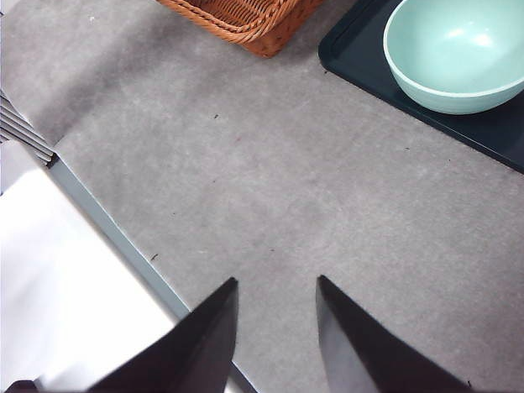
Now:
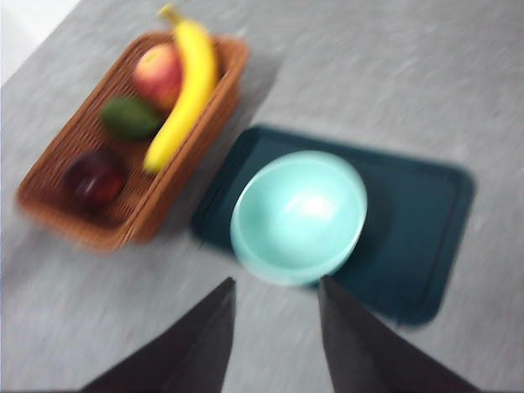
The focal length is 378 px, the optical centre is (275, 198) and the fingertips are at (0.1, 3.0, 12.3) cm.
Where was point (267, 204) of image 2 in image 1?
[421, 29]
